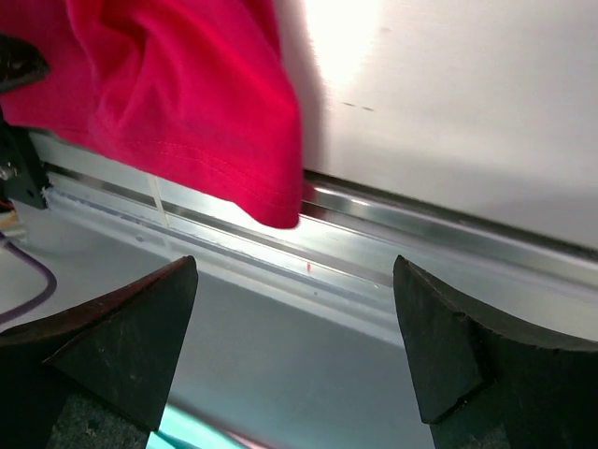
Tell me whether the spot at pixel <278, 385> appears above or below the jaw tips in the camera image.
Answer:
Below
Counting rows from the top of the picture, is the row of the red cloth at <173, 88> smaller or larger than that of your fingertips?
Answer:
Smaller
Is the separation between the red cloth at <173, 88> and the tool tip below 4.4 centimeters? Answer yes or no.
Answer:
No
